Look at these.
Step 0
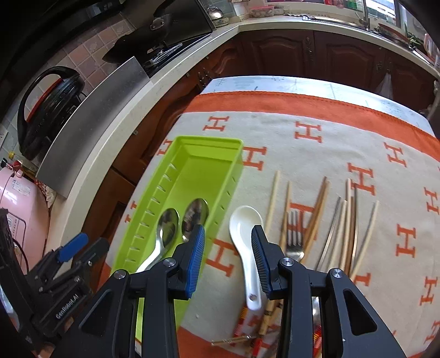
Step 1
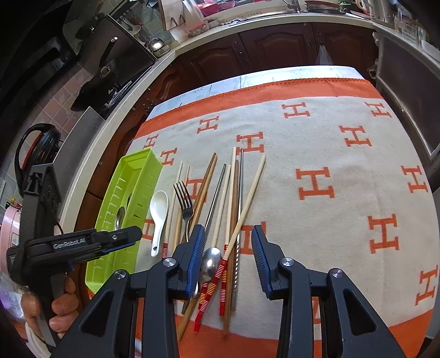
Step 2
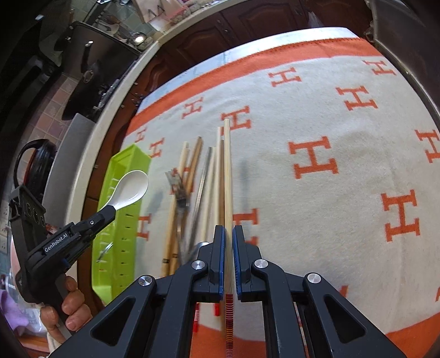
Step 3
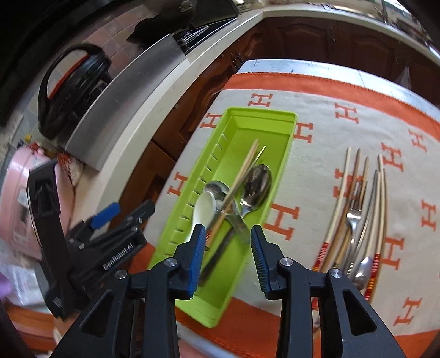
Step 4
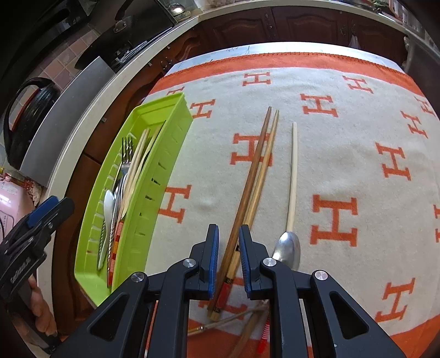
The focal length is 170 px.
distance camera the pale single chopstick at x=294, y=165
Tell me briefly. Looks like 156 mm.
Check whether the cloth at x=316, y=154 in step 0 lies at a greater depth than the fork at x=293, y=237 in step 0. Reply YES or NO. YES
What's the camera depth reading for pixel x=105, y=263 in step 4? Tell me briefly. I'd estimate 189 mm.
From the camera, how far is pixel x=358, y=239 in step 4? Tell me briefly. The depth is 112 mm.
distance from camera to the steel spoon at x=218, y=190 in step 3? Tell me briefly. Looks like 243 mm.
